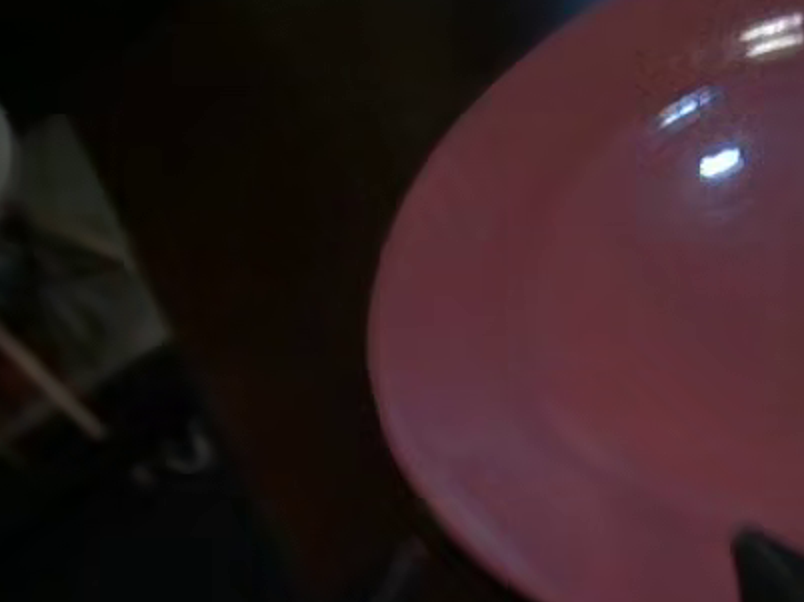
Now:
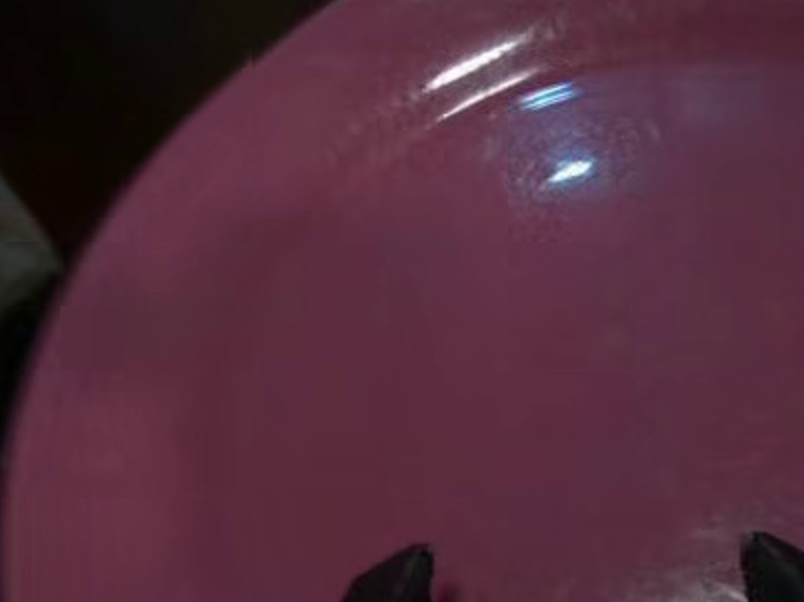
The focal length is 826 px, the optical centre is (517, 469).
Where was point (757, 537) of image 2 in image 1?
on the gripper
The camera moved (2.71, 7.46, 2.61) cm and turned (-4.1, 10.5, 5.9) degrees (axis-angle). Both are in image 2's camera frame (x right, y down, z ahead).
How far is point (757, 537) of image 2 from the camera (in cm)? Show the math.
Match in image 1: it moves with the camera, so can't triangulate
Depth by eye ~ 10.3 cm
